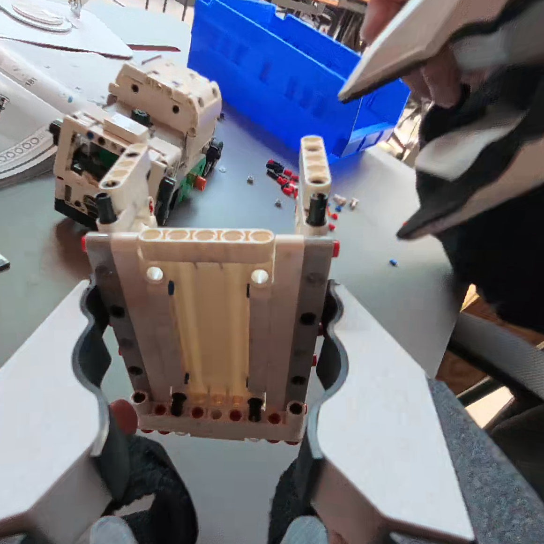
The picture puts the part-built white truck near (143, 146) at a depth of 5 inches.
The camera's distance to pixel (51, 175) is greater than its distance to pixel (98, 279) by 8 inches.
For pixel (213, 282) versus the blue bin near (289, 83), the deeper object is the blue bin near (289, 83).
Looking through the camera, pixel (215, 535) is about 6 inches away.
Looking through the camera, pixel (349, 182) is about 22 inches away.
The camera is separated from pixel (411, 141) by 152 inches.
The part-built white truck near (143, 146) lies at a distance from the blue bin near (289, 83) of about 18 inches.
